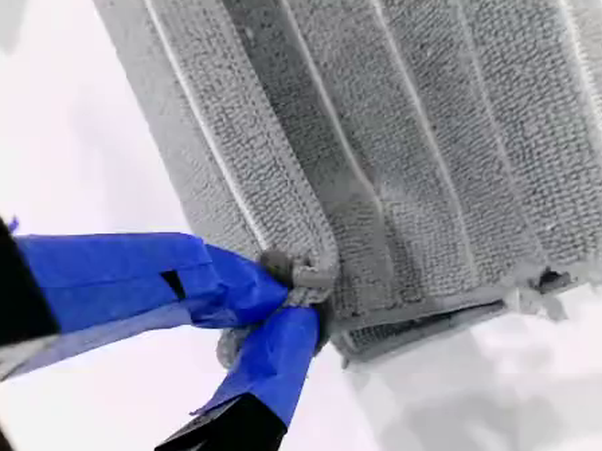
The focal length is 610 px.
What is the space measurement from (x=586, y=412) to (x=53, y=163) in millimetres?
211

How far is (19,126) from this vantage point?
0.262 metres

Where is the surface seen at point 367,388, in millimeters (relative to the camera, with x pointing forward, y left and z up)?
(179, -20, -49)

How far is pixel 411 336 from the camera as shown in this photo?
0.166 metres

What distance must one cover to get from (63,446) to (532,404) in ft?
0.646

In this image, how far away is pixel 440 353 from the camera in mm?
165

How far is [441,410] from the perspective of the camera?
0.167 meters

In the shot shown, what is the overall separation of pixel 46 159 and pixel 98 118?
0.035 meters

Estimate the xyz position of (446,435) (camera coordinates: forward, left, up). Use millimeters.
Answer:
(167, -41, -59)

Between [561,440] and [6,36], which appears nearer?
[561,440]

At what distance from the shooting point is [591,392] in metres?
0.143

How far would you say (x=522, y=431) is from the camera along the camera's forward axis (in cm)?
15.4

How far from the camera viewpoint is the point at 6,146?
0.269 metres

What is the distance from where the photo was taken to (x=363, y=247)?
15.5 cm

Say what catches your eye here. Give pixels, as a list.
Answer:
- towel (432,125)

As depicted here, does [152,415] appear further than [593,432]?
Yes
